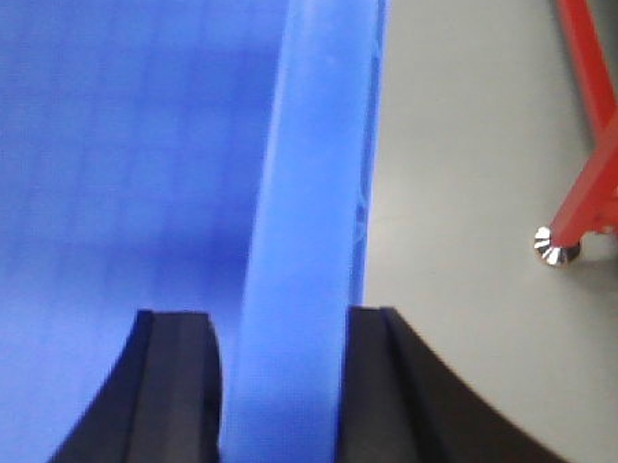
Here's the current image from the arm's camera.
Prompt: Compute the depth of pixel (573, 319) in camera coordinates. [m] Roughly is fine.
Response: approx. 1.2 m

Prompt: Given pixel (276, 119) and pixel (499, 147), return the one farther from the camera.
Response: pixel (499, 147)

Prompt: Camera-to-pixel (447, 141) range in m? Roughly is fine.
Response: approx. 1.3 m

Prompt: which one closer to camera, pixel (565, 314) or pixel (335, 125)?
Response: pixel (335, 125)

